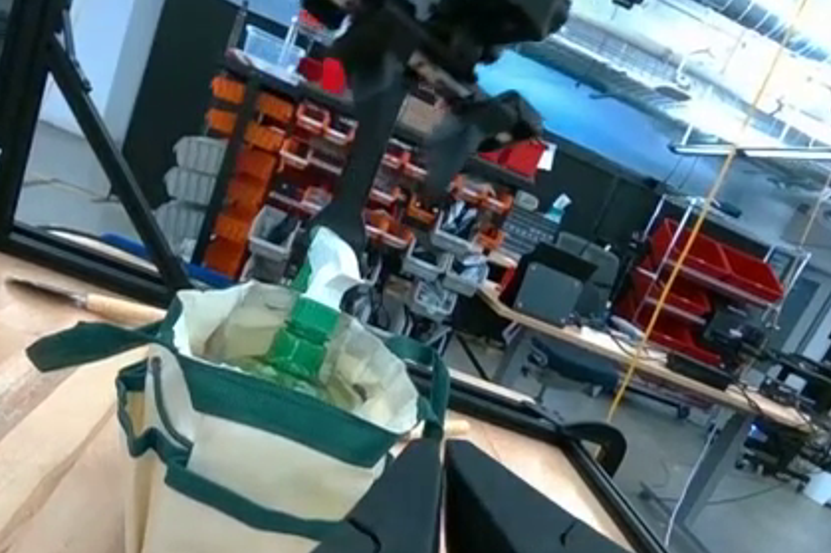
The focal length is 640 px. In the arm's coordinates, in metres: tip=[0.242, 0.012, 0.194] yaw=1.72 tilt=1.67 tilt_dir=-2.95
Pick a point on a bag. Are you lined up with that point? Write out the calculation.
Bag: pixel (258, 460)
Going straight down, the gripper lands: below the picture
Gap right in the picture ≈ -0.033 m
Gap up in the picture ≈ 0.125 m
Picture right, in the arm's axes = (cos(yaw), sin(yaw)) = (cos(1.72), sin(1.72)) = (-0.149, 0.989)
Picture up, in the arm's axes = (-sin(yaw), cos(yaw)) = (-0.989, -0.149)
Move = gap right × picture right + gap up × picture up = -0.033 × (-0.149, 0.989) + 0.125 × (-0.989, -0.149) = (-0.119, -0.051) m
Target = tip + move = (0.242, 0.012) + (-0.119, -0.051) = (0.123, -0.039) m
Distance to move = √((-0.119)² + (-0.051)²) = 0.129 m
Lined up (within 0.02 m)? 0.129 ≥ 0.02, so no
